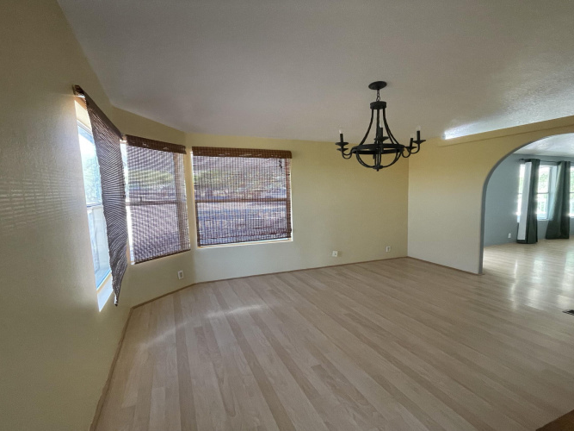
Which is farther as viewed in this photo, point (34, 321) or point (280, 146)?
point (280, 146)

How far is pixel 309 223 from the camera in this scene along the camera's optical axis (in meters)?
4.79

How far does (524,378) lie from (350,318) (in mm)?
1531

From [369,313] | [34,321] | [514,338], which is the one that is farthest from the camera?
[369,313]

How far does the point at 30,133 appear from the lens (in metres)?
1.22

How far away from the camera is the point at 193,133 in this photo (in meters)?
4.08

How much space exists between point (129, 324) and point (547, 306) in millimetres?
4765

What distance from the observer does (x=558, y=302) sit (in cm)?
300

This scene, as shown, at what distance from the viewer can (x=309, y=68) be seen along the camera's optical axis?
1.96 meters

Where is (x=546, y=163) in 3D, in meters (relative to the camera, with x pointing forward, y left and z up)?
(6.63, -7.04, 1.41)

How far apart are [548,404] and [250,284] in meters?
3.46

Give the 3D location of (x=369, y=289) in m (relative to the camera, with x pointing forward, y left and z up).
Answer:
(3.80, -1.21, -1.06)

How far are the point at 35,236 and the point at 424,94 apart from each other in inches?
111

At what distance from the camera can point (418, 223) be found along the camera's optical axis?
5154 millimetres

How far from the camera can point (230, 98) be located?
2612 millimetres

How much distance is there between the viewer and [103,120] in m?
2.15

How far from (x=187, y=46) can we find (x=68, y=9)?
0.55 m

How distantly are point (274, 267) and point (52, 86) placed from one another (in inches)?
145

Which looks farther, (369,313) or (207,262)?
(207,262)

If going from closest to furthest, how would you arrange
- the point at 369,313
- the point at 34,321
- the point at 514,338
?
the point at 34,321, the point at 514,338, the point at 369,313

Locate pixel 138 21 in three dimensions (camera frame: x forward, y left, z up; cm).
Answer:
(155, 77, 103)

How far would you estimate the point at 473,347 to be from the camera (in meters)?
2.25
